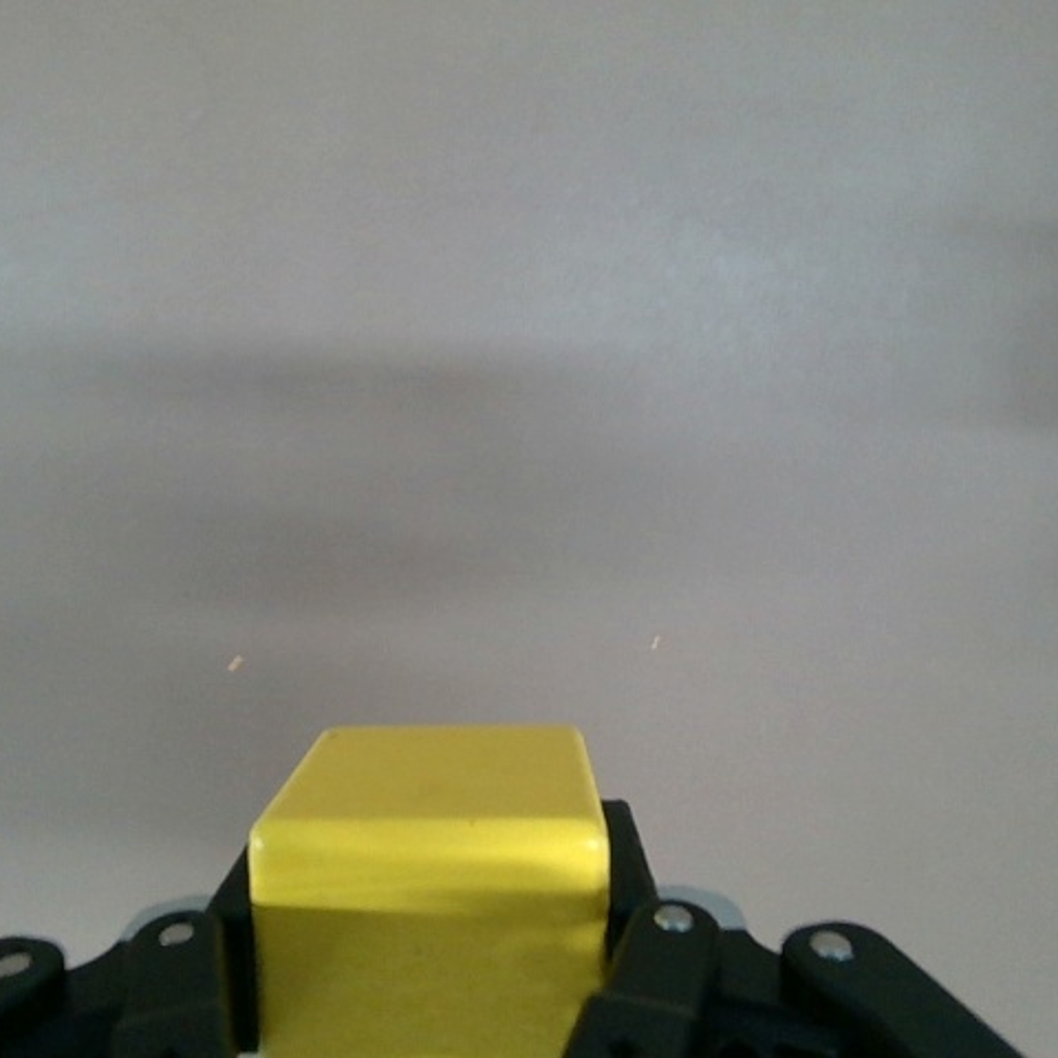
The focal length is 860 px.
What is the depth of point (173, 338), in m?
0.464
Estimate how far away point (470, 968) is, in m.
0.128
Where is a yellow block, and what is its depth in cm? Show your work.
Position in the image: (433, 860)
Endpoints: (252, 892), (607, 892)
Apparent size = 607 - 252 = 355 px
Real size ≈ 5.3 cm
Distance from the camera = focal length × real size / apparent size = 860 × 5.3 / 355 = 12.8 cm
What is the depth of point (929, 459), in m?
0.456
